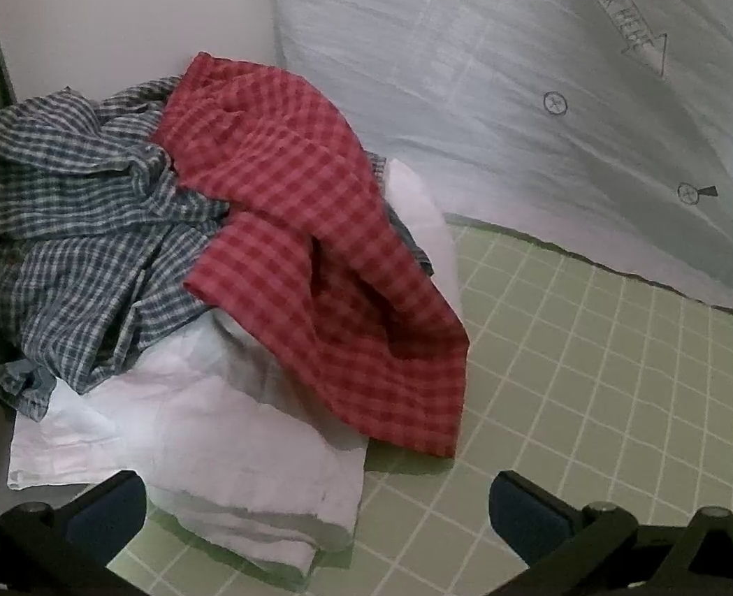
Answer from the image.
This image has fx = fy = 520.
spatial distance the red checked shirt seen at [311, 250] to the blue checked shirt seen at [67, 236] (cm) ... 20
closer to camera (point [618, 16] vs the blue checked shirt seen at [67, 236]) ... blue checked shirt seen at [67, 236]
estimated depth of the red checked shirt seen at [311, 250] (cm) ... 36
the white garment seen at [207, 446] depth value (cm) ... 31
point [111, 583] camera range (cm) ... 6
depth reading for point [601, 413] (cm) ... 45
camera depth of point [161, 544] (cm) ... 31
